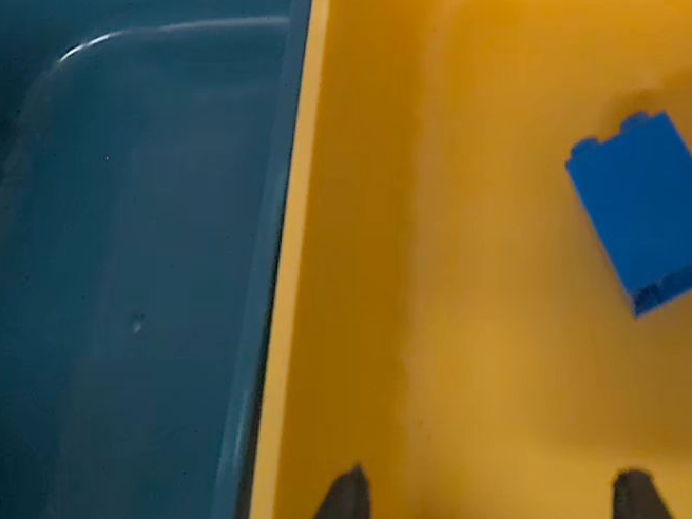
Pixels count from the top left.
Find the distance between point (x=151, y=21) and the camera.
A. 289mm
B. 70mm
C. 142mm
A
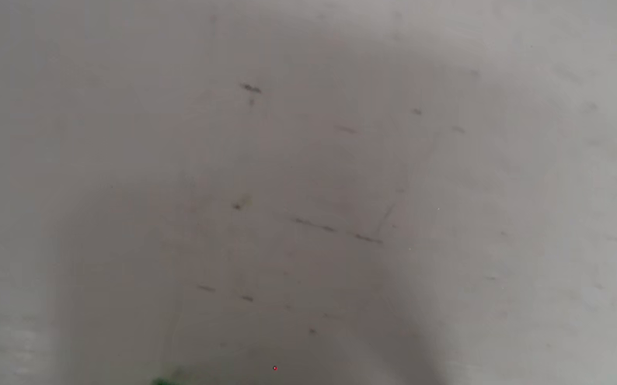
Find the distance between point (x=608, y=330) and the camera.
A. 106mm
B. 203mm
A
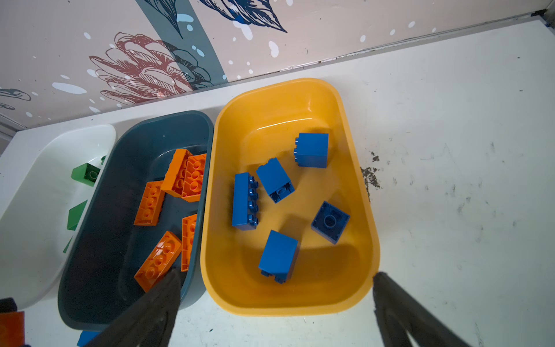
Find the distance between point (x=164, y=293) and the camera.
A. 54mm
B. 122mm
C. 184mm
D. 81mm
D
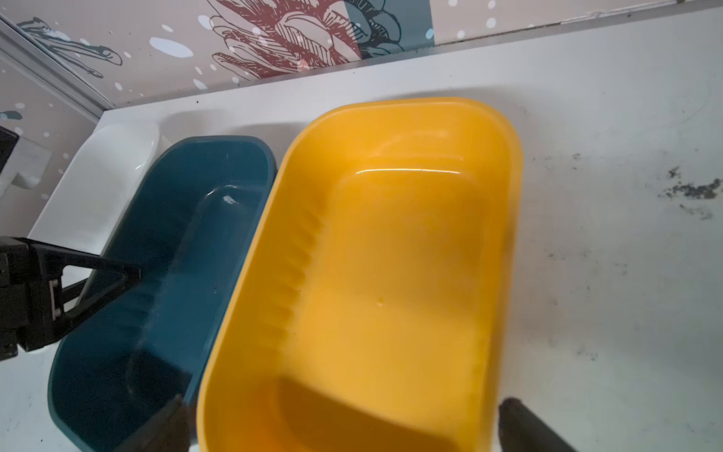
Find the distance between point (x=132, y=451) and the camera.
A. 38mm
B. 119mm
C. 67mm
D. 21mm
C
